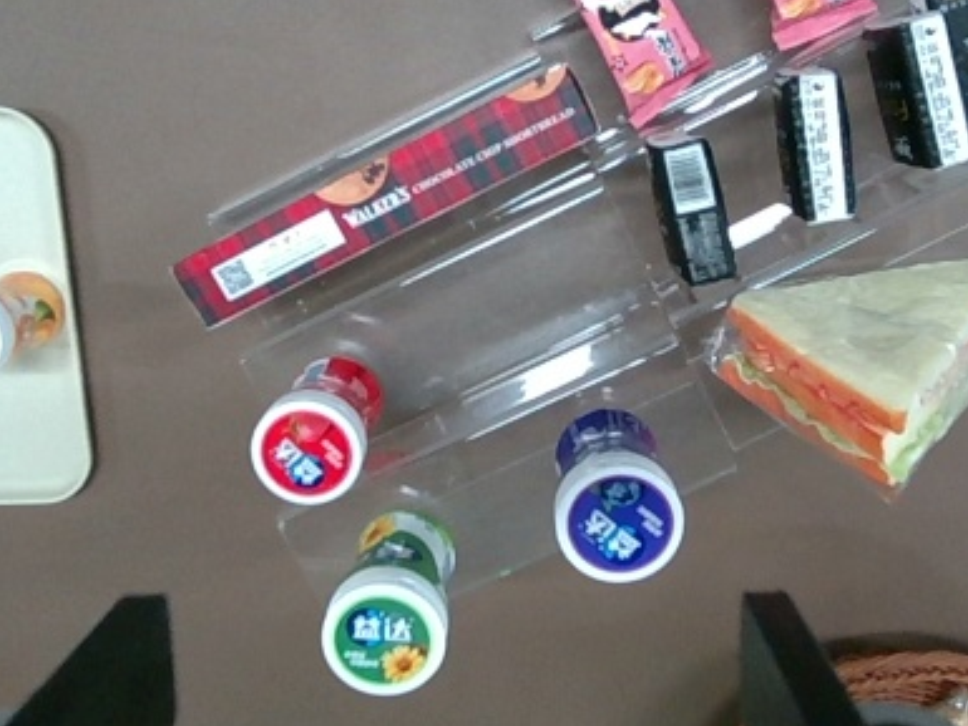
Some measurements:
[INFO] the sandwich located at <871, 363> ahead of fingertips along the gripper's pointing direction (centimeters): 24.5
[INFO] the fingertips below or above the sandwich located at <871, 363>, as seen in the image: below
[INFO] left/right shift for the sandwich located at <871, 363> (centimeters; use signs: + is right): 15.1
